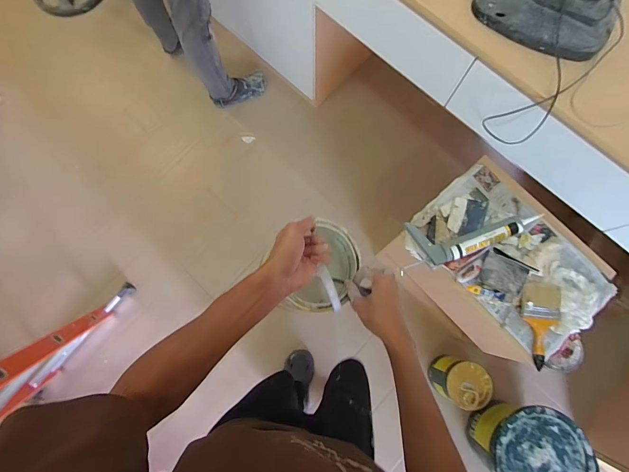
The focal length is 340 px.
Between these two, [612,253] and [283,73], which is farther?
[283,73]

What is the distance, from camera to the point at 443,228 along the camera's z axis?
954 millimetres

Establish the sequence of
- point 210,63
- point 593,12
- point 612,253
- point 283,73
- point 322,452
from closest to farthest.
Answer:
1. point 322,452
2. point 593,12
3. point 612,253
4. point 210,63
5. point 283,73

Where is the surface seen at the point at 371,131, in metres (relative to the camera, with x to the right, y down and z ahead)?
(0.275, -0.503, 1.624)

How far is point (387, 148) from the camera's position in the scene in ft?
5.299

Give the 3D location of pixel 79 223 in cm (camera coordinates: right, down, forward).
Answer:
(-102.4, -5.3, 147.2)

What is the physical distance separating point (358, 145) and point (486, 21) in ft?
2.998

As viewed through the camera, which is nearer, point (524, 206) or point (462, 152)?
point (524, 206)

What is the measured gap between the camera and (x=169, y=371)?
1.280ft

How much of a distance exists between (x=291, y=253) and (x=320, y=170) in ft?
4.428

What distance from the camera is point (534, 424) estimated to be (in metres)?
1.022

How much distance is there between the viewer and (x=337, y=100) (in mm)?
1611

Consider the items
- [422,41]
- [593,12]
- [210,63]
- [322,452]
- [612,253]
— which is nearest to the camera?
[322,452]

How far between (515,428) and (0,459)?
120.9 cm

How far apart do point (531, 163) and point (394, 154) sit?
27.64 inches

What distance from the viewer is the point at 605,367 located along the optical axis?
127.8 cm

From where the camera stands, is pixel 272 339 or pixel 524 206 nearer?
pixel 524 206

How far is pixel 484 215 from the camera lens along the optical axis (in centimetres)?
97.0

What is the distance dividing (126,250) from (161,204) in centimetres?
25.0

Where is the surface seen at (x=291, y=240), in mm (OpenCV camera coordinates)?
(-30, 6, 437)

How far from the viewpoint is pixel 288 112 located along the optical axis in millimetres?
1644

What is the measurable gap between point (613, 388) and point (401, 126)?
52.90 inches

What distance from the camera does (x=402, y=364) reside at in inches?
19.03
